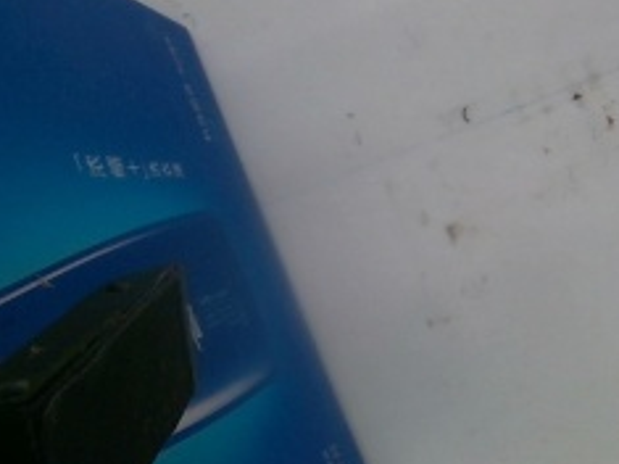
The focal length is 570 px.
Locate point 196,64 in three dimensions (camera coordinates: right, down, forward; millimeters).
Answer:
(-49, -74, 267)

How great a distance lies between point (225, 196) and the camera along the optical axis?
0.796 ft

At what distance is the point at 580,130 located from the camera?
0.23m

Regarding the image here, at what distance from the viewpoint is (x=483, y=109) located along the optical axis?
238mm

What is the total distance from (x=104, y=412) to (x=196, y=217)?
0.14 metres

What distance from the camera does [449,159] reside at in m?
0.24

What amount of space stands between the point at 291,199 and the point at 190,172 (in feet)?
0.19

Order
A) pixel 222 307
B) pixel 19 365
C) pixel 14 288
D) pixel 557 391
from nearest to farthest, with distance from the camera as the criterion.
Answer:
1. pixel 19 365
2. pixel 14 288
3. pixel 222 307
4. pixel 557 391

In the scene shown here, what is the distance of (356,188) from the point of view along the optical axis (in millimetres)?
258

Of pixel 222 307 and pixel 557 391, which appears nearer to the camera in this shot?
pixel 222 307

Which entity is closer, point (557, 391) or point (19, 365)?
point (19, 365)

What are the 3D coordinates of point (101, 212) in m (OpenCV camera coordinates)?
(-0.056, -0.005, 0.166)

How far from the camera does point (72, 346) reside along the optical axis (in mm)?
73

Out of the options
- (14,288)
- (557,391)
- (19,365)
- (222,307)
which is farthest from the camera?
(557,391)

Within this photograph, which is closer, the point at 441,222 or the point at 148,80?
the point at 148,80

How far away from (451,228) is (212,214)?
10.2 centimetres

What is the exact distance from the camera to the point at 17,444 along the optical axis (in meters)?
0.06

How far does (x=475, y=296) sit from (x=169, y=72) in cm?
15.8

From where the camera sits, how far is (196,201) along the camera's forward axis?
0.22m

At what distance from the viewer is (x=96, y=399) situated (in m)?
0.07

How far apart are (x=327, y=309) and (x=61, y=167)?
0.14m

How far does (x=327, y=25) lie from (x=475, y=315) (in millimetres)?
144

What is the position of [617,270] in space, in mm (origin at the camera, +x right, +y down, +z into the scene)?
(131, 16, 228)
